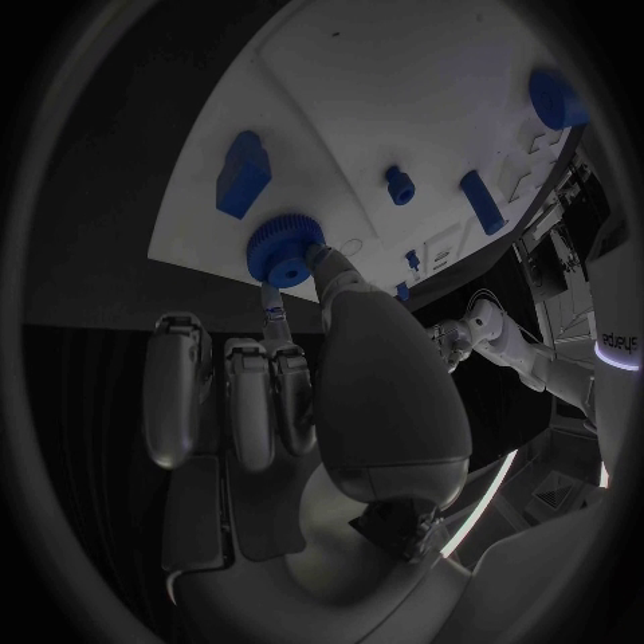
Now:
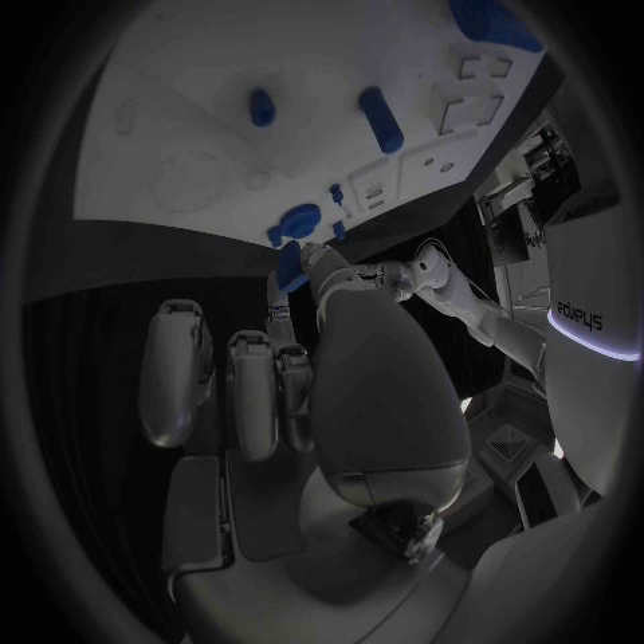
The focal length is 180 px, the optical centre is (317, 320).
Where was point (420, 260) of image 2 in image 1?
[476, 316]
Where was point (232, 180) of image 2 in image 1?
[330, 245]
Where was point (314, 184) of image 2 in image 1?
[396, 251]
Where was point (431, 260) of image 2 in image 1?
[486, 315]
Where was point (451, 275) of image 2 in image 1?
[504, 325]
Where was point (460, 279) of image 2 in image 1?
[512, 327]
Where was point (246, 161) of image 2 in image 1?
[349, 228]
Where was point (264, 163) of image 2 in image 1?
[364, 231]
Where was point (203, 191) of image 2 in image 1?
hidden
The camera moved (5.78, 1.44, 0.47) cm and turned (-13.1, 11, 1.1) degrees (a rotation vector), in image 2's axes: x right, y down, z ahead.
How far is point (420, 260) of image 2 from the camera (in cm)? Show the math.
Match in image 1: (476, 316)
Lens distortion: too large to triangulate
Depth by eye ≈ 35.7 cm
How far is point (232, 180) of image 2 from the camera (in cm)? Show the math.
Match in image 1: (330, 245)
Lens distortion: too large to triangulate
Depth by eye ≈ 13.1 cm
